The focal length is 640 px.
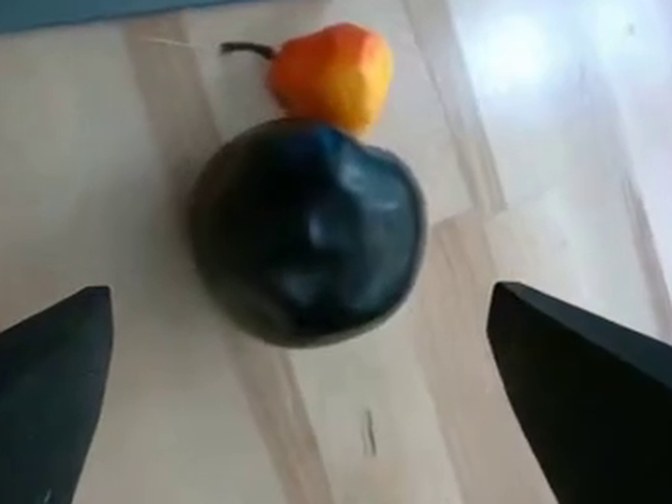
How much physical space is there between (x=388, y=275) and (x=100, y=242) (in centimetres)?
7.4

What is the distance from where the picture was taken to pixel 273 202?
143 mm

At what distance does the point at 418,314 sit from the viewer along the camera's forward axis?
21.7 cm

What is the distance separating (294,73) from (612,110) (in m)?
0.16

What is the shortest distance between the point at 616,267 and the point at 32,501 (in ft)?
0.81

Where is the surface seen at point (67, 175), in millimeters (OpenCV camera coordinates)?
(-69, -20, 157)

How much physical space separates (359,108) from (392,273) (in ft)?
0.17

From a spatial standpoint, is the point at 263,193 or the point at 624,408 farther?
the point at 263,193

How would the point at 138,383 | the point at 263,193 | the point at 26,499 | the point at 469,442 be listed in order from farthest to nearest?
the point at 469,442
the point at 138,383
the point at 263,193
the point at 26,499

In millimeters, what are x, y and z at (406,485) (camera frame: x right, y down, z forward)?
(22, 74, 212)

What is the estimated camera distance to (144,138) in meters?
0.17

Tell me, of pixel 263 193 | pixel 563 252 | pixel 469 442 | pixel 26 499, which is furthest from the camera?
pixel 563 252

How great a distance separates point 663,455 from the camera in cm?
7.6

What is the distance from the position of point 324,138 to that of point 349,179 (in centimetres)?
1.2

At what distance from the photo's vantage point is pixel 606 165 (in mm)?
271

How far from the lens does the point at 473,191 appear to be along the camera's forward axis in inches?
9.13

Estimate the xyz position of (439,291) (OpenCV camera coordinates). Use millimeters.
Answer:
(34, 13, 222)

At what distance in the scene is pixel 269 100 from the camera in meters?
0.19

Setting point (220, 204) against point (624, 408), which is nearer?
point (624, 408)

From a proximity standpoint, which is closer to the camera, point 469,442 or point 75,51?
point 75,51

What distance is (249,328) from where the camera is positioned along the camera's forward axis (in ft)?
0.52

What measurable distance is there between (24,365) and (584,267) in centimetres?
23.1

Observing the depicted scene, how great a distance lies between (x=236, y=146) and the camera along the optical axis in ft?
0.51
